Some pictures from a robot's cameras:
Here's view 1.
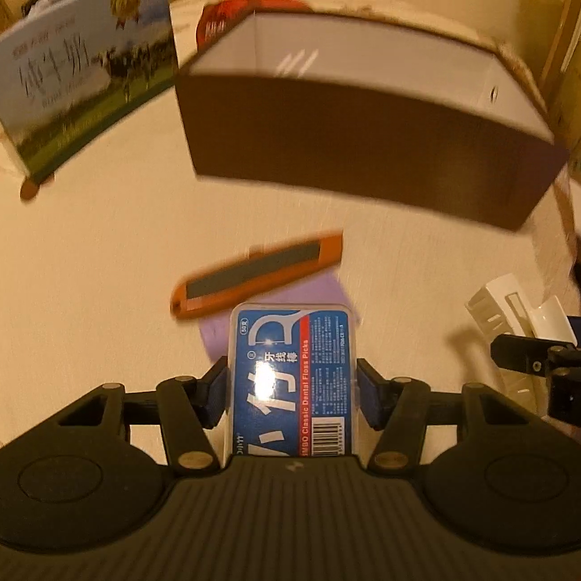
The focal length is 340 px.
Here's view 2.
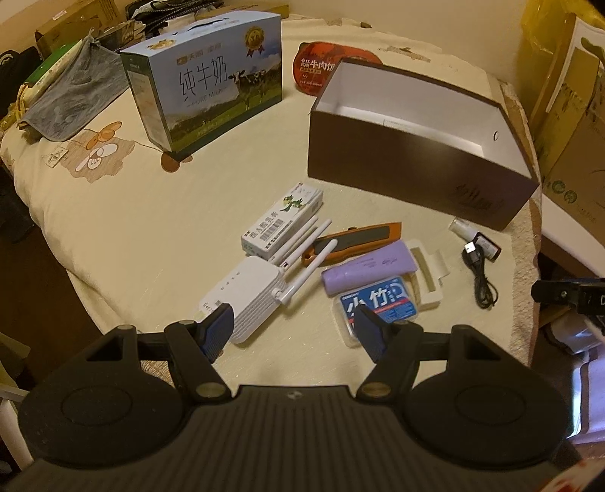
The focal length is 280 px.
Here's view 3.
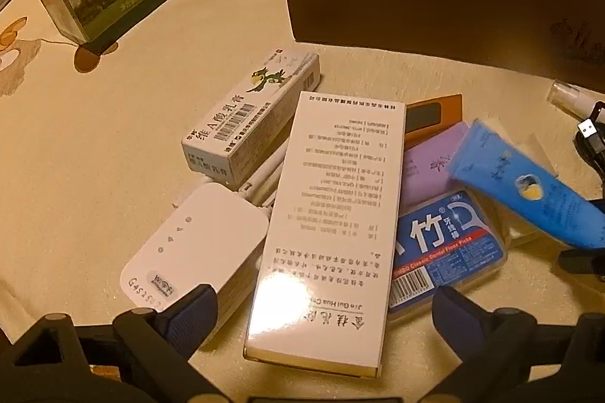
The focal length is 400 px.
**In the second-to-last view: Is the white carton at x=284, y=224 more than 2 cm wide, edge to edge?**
yes

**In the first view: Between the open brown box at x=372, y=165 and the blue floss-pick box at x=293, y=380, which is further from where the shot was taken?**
open brown box

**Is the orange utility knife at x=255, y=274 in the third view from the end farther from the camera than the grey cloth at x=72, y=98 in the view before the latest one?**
no

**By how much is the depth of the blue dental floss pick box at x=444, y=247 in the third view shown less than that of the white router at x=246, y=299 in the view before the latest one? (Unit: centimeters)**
6

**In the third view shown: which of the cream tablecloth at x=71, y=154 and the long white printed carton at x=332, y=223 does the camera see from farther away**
cream tablecloth

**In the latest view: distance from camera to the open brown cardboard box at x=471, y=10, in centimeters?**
27

